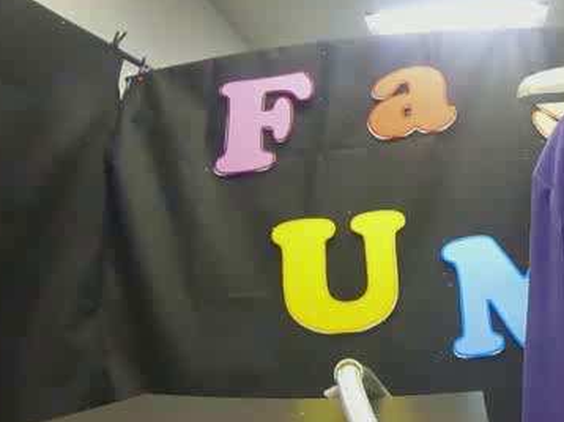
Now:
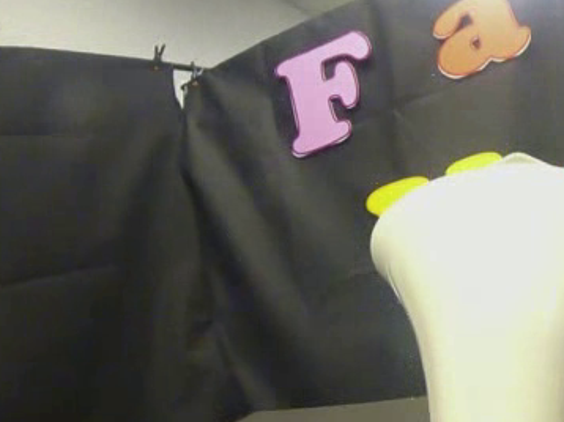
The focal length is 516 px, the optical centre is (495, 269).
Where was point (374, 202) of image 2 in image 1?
[279, 233]
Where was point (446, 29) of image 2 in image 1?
[384, 91]
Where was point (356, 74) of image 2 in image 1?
[293, 112]
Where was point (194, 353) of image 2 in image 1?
[83, 331]
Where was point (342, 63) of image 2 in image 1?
[283, 99]
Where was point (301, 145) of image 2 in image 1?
[224, 165]
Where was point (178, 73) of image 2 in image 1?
[127, 64]
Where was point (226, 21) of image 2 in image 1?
[180, 29]
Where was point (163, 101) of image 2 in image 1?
[107, 86]
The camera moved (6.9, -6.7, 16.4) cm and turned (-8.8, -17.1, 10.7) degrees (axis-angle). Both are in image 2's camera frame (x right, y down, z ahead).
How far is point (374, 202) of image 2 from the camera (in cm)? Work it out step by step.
In image 1: (279, 233)
Lens distortion: too large to triangulate
Depth ≈ 105.6 cm
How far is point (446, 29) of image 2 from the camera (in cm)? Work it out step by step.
In image 1: (384, 91)
Lens distortion: too large to triangulate
Depth ≈ 100.4 cm
